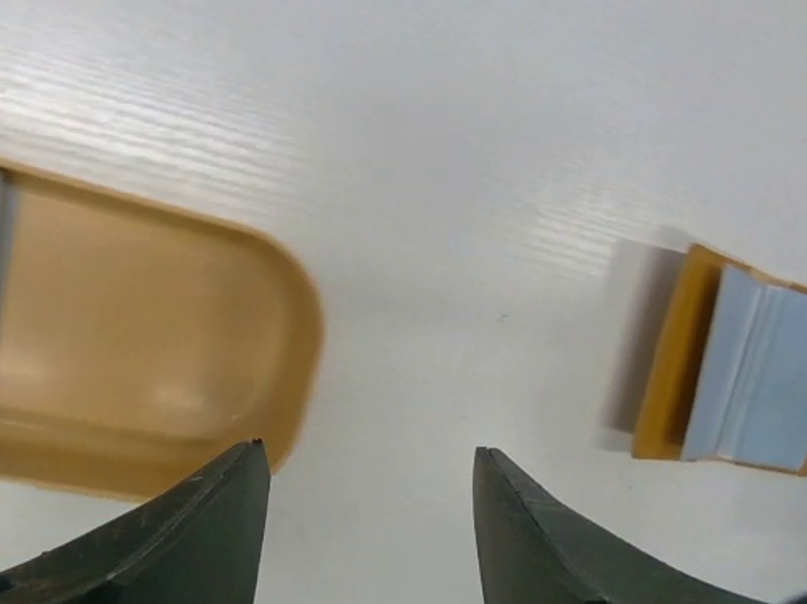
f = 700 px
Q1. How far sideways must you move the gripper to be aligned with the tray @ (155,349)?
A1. 8.9 cm to the left

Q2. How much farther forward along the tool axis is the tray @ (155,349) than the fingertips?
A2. about 9.8 cm

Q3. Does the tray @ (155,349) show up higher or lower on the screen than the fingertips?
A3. higher

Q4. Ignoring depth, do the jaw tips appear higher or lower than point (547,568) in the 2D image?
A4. higher

